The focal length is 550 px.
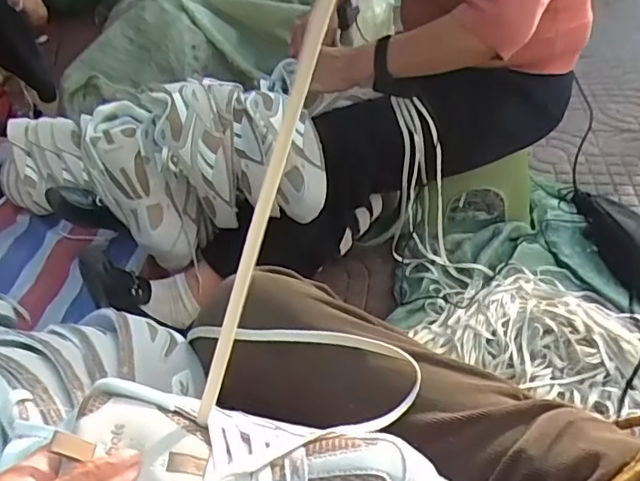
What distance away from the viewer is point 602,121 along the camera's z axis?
1.406 metres

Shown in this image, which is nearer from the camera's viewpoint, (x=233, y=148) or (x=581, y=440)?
(x=581, y=440)

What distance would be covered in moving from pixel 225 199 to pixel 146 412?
0.558m

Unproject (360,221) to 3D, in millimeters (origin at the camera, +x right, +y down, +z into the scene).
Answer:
(76, -36, 1041)

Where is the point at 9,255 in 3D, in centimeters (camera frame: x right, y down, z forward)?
(-67.2, 3.2, 119.0)

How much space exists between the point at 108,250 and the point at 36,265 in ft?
0.466

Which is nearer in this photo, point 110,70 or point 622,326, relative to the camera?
point 622,326

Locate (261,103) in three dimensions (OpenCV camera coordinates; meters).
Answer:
(-0.090, -0.210, 0.841)

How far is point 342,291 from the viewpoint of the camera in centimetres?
112.1

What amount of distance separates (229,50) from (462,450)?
120.7 cm

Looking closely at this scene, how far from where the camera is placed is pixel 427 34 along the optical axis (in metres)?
0.733

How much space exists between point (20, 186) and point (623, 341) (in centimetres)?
116.7

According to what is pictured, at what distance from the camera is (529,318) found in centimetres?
89.1

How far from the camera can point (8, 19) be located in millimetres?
1181

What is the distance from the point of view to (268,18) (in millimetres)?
1349

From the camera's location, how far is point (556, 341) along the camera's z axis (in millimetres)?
852

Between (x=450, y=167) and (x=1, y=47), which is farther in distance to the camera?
(x=1, y=47)

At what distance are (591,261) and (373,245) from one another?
0.414 metres

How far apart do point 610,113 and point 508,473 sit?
1.365m

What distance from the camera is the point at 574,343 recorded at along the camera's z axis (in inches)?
33.12

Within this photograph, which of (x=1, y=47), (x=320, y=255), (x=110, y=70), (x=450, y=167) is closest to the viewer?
(x=450, y=167)

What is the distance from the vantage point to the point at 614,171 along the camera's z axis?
4.168 feet

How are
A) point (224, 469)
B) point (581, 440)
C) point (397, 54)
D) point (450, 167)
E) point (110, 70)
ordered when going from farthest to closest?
point (110, 70) → point (450, 167) → point (397, 54) → point (581, 440) → point (224, 469)
